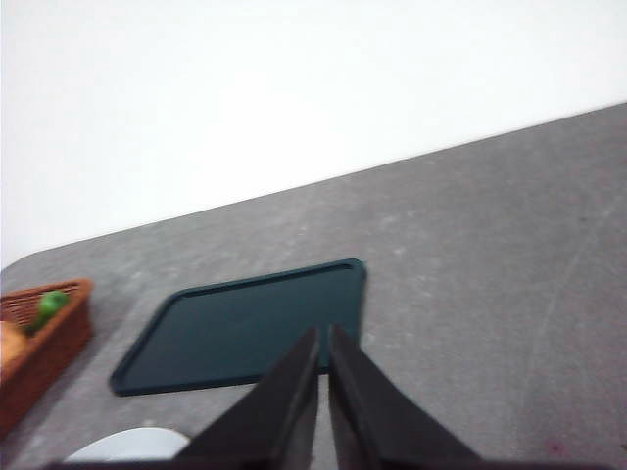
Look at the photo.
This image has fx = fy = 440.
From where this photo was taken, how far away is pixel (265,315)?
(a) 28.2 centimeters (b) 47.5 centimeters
b
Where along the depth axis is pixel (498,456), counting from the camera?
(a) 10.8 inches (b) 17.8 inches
a
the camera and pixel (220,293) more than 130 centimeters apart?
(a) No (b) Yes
a
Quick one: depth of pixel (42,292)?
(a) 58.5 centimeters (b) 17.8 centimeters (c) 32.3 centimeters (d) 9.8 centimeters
a
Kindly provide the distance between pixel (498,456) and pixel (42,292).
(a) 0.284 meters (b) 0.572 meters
b
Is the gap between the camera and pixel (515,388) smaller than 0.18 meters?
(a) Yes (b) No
b
